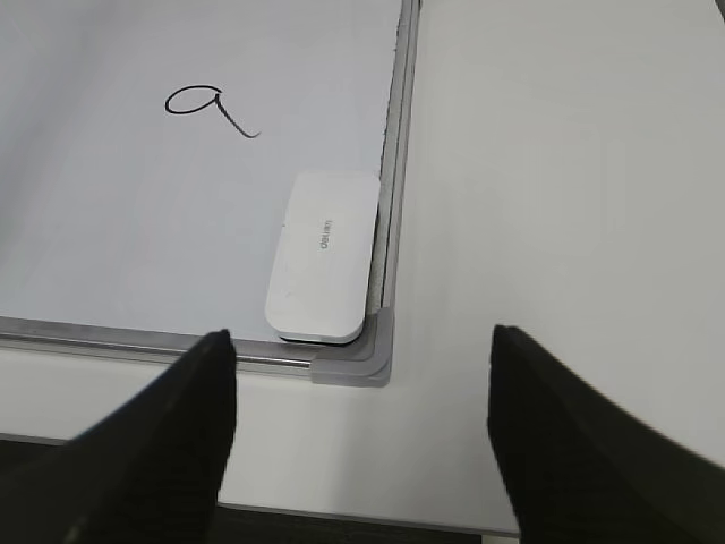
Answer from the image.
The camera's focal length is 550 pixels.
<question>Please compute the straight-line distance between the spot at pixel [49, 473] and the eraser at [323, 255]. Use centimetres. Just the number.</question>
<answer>29</answer>
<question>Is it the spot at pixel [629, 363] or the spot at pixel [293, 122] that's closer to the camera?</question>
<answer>spot at pixel [629, 363]</answer>
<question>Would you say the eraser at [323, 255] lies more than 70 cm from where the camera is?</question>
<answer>No.</answer>
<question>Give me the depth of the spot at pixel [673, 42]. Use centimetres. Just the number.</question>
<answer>51</answer>
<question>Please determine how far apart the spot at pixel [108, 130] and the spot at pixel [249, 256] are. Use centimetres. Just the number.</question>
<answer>18</answer>
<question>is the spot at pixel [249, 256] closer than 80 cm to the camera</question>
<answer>Yes.</answer>
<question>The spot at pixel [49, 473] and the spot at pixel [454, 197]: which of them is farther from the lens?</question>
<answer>spot at pixel [454, 197]</answer>
